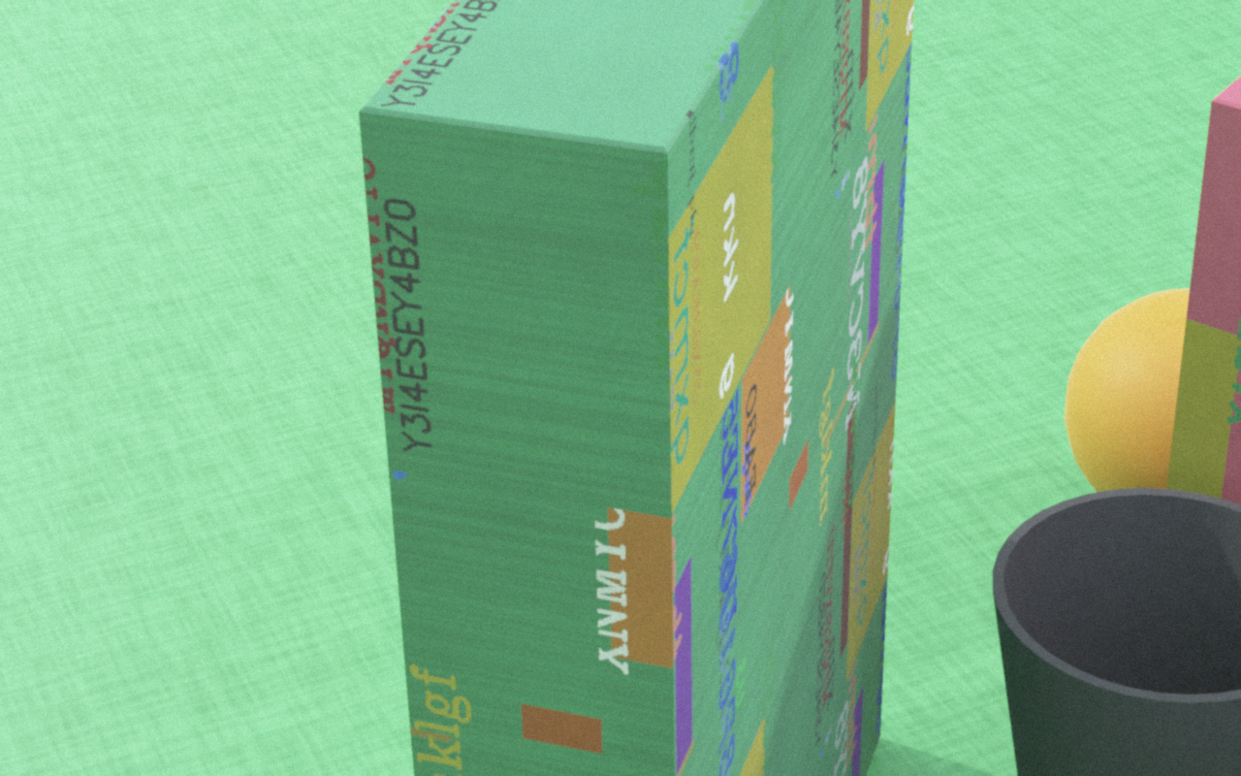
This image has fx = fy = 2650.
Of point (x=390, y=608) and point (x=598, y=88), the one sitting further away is point (x=390, y=608).
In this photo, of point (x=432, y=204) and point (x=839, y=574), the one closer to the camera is point (x=432, y=204).
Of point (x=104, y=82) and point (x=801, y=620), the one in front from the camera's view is point (x=801, y=620).
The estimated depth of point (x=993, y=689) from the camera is 764 mm.
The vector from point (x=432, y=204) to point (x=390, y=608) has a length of 365 mm.
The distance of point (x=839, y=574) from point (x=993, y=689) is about 139 mm.
